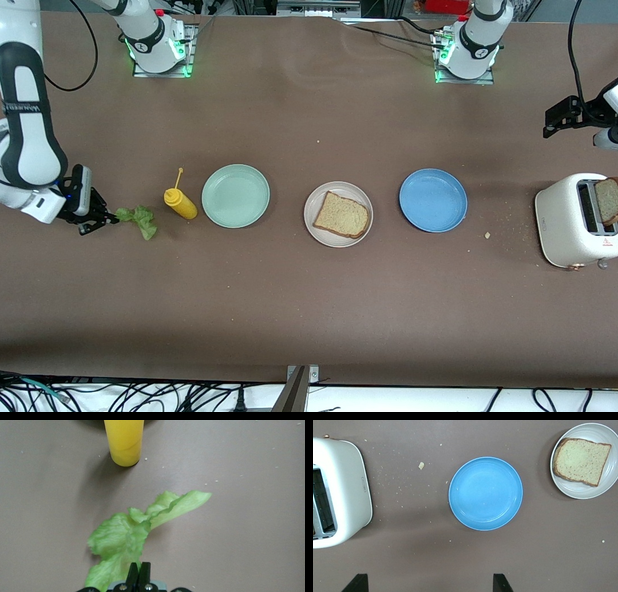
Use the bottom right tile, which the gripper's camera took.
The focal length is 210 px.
To land the fingertips on the blue plate at 485,493, translate the gripper 4.8 inches right, 1.5 inches up and 16.5 inches forward.
To land the fingertips on the toaster at 344,487, translate the gripper 7.6 inches left, 2.3 inches up and 10.6 inches forward.
